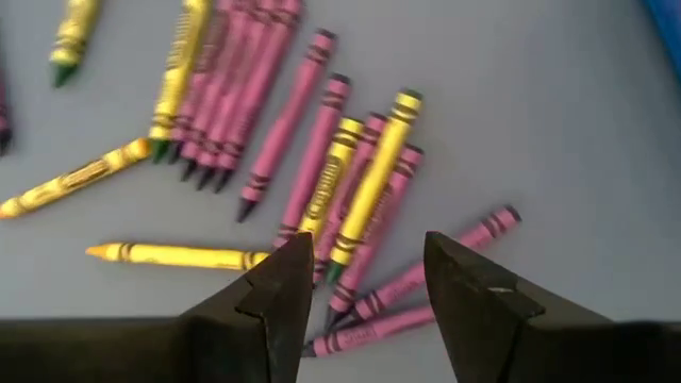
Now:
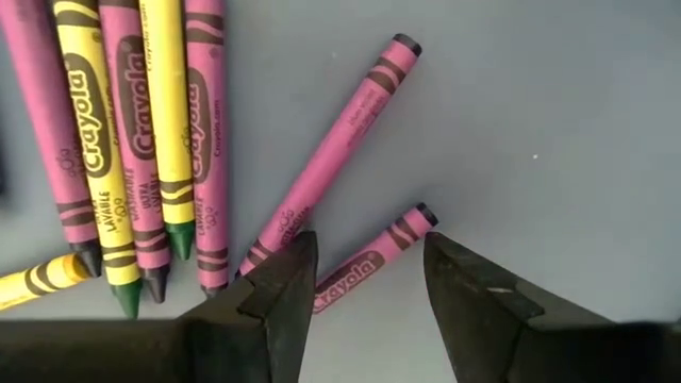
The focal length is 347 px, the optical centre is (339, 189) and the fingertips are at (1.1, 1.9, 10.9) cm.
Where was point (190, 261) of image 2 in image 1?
[328, 287]
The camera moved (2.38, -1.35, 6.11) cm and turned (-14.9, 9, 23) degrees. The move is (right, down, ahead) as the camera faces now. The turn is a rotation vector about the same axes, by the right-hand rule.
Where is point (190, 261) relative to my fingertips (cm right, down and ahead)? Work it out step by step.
In image 1: (328, 287)
Lens distortion: small
Corrected for the turn = (328, 287) rotated by (14.9, -9, -23) degrees = (296, 204)
Disparity in x = 296 − 190 = 106 px
Pixels from centre = 296 − 339 = -43 px
Depth = (focal length × move right − pixels from centre × move ahead) ÷ disparity = (347 × 2.38 − (-43) × 6.11) ÷ 106 = (825.86 − (-262.73)) ÷ 106 = 1088.59 ÷ 106 = 10.3 cm
Right of the camera = (x − centre x) × depth ÷ focal length = (190 − 339) × 10.3 ÷ 347 = -4.4 cm
Down from the camera = (y − centre y) × depth ÷ focal length = (261 − 189) × 10.3 ÷ 347 = 2.1 cm
From the fingertips = (right, down, depth) − fingertips = (-4.4, 2.1, 10.3) − (1.1, 1.9, 10.9) = (-5.5, 0.2, -0.6) cm
Between the fingers? no
